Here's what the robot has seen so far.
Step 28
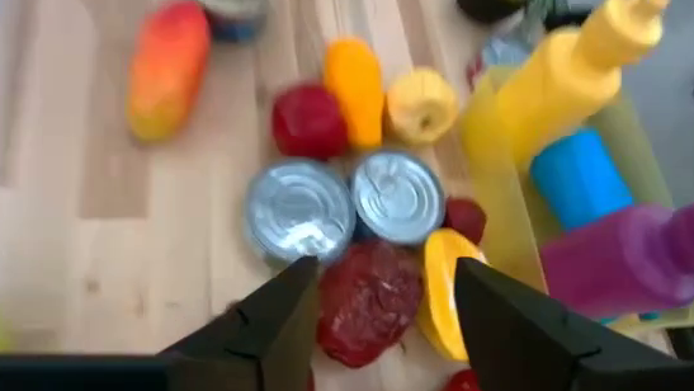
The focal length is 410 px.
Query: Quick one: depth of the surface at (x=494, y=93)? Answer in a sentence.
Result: Along the camera's viewing axis, the surface at (x=494, y=93) is 397 millimetres out.
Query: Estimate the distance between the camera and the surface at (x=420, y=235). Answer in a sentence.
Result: By my estimate, the surface at (x=420, y=235) is 340 millimetres from the camera.
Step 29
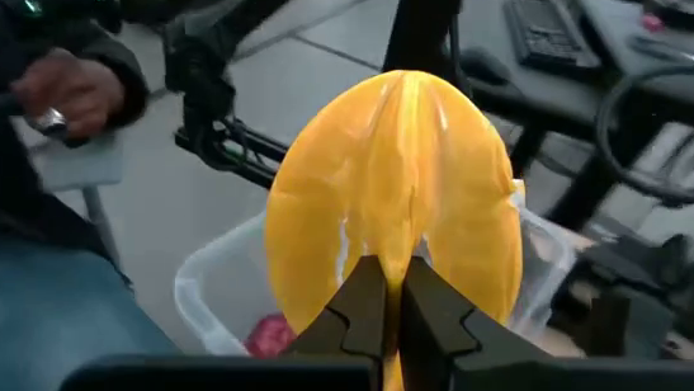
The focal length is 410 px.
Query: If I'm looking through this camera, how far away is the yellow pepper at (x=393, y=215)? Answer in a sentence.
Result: The depth at the yellow pepper at (x=393, y=215) is 100 millimetres.
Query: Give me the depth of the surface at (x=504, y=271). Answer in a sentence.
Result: The distance between the camera and the surface at (x=504, y=271) comes out to 117 millimetres.
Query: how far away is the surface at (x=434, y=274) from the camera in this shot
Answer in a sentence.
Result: Looking through the camera, the surface at (x=434, y=274) is about 91 millimetres away.
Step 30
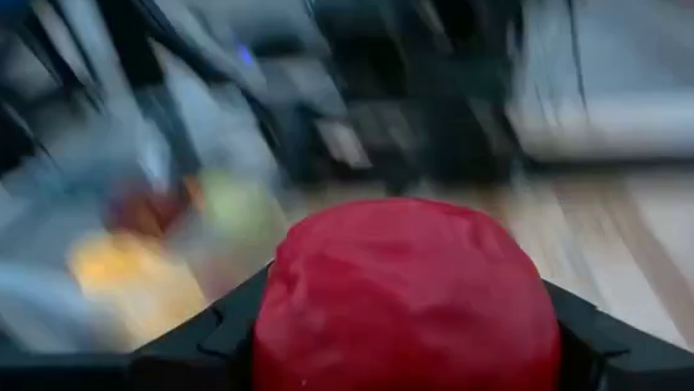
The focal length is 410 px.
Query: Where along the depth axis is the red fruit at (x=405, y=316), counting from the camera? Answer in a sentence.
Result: Looking through the camera, the red fruit at (x=405, y=316) is about 62 millimetres away.
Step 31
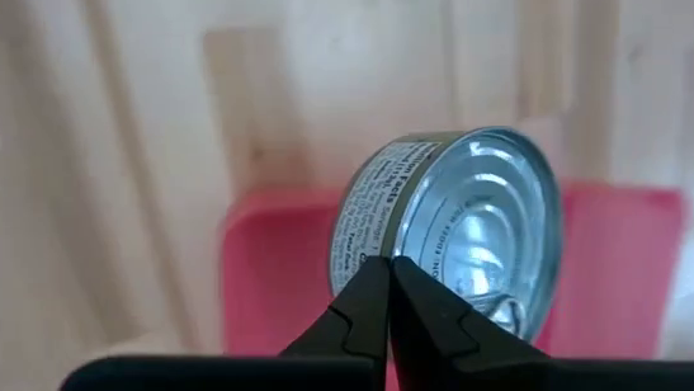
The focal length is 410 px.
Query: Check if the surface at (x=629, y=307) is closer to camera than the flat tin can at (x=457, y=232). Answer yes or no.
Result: no
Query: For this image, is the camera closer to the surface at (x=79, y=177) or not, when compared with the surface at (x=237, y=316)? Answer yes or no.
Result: yes
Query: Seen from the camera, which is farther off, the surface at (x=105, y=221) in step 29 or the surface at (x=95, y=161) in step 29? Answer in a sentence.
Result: From the camera's viewpoint, the farther of the surface at (x=105, y=221) in step 29 and the surface at (x=95, y=161) in step 29 is the surface at (x=105, y=221) in step 29.
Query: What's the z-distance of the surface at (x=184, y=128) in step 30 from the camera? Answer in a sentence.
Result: Looking through the camera, the surface at (x=184, y=128) in step 30 is about 468 millimetres away.
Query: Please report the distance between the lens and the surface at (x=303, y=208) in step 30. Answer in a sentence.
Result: From where the picture was taken, the surface at (x=303, y=208) in step 30 is about 490 millimetres away.
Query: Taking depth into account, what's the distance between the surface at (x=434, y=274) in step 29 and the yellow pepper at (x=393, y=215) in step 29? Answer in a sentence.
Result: Measured in 3D, the distance from the surface at (x=434, y=274) in step 29 to the yellow pepper at (x=393, y=215) in step 29 is 18 millimetres.
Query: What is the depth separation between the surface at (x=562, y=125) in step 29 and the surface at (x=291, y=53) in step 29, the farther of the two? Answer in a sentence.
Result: The additional distance from the camera to the surface at (x=291, y=53) in step 29, beyond the surface at (x=562, y=125) in step 29, is 2220 millimetres.
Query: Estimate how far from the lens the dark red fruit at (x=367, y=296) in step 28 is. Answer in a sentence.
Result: Seen from the camera, the dark red fruit at (x=367, y=296) in step 28 lies at a depth of 272 millimetres.
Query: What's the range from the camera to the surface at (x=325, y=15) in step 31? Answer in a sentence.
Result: Seen from the camera, the surface at (x=325, y=15) in step 31 lies at a depth of 205 millimetres.
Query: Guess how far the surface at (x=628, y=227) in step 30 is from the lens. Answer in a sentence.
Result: Along the camera's viewing axis, the surface at (x=628, y=227) in step 30 is 423 millimetres out.
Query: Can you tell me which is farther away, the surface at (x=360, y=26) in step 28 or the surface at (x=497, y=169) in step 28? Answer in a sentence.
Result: Seen from the camera, of the surface at (x=360, y=26) in step 28 and the surface at (x=497, y=169) in step 28 the further one is the surface at (x=360, y=26) in step 28.
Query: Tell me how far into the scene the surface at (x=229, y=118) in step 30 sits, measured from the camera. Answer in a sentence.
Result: The surface at (x=229, y=118) in step 30 has a depth from the camera of 475 millimetres.
